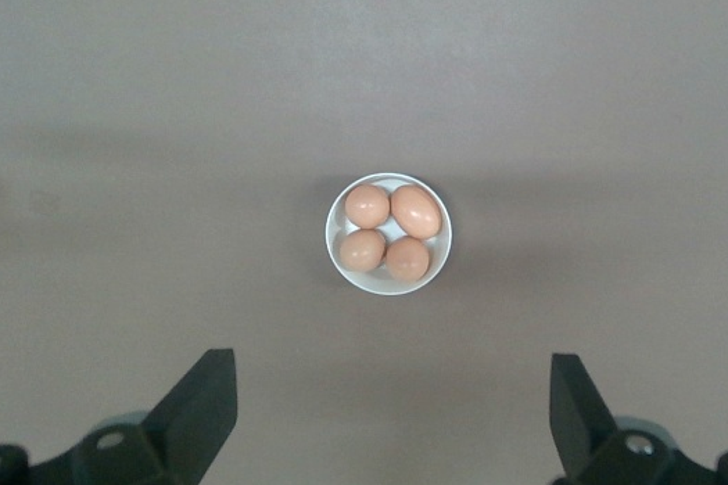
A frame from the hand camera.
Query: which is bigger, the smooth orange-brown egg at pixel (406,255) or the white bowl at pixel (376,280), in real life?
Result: the white bowl
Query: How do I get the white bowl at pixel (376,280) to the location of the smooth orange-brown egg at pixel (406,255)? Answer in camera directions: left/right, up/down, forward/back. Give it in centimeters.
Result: right 3.0 centimetres, then up 2.6 centimetres, then back 1.3 centimetres
